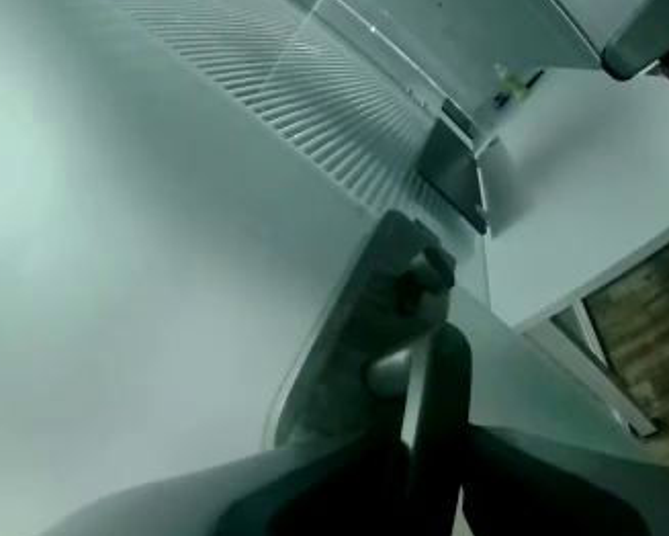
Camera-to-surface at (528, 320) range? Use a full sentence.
Measured from the camera, the surface at (528, 320) is 40 cm away.
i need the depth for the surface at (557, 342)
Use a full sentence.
The distance between the lens and the surface at (557, 342) is 45 cm.
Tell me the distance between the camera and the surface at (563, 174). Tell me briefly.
The depth of the surface at (563, 174) is 51 cm.
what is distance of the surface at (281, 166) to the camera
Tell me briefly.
The scene depth at the surface at (281, 166) is 44 cm.
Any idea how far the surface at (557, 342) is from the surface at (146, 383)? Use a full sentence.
The segment joining the surface at (557, 342) and the surface at (146, 383) has a length of 58 cm.
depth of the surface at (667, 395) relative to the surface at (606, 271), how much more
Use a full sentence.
From the camera, the surface at (667, 395) is more distant than the surface at (606, 271) by 19 cm.
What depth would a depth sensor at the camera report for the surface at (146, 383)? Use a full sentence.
The distance from the camera to the surface at (146, 383) is 20 cm.
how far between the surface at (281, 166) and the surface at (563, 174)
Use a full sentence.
Between the surface at (281, 166) and the surface at (563, 174), the distance is 55 cm.
